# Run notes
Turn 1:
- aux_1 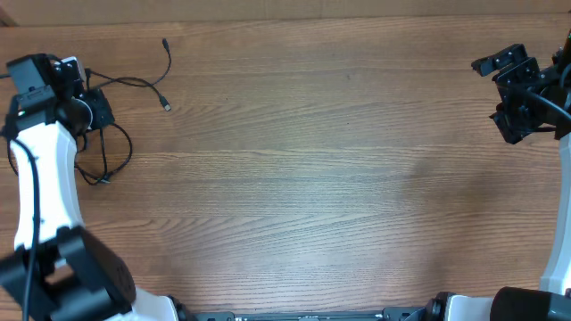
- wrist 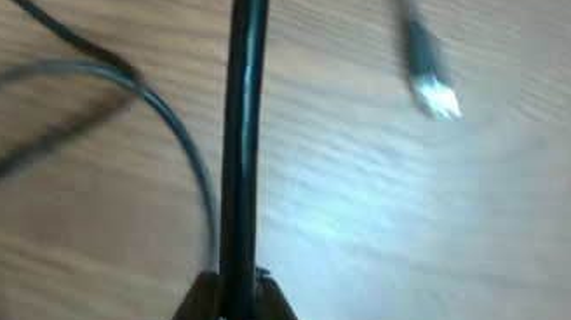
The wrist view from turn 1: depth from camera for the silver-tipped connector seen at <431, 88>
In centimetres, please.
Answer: Approx. 27.6 cm.
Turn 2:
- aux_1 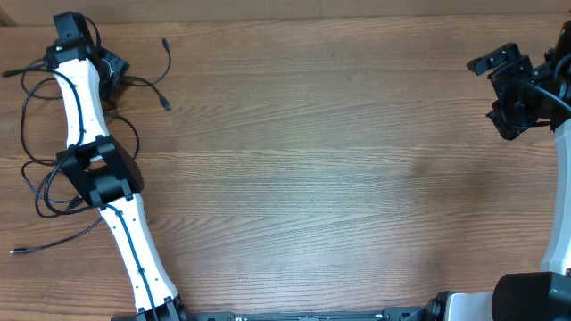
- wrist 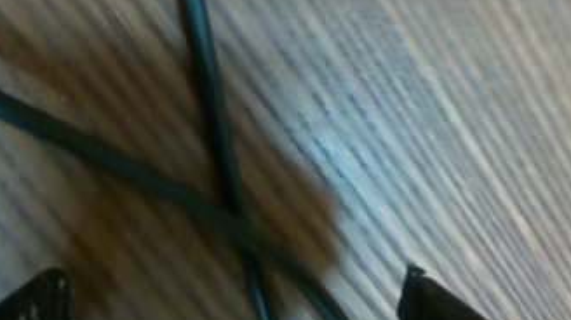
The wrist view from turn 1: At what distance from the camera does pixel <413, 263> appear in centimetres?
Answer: Approx. 27.5 cm.
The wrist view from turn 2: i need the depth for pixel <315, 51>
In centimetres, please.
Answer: Approx. 10.8 cm.
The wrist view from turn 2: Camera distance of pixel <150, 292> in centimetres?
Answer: Approx. 10.7 cm.
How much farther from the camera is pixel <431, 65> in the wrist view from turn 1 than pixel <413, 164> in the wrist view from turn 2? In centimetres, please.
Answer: 15.4 cm.
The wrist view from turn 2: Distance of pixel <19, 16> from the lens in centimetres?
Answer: Approx. 8.9 cm.
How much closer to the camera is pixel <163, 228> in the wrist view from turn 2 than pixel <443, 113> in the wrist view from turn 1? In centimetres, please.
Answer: 17.5 cm.
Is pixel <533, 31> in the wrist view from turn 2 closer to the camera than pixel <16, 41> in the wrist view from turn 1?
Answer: Yes.
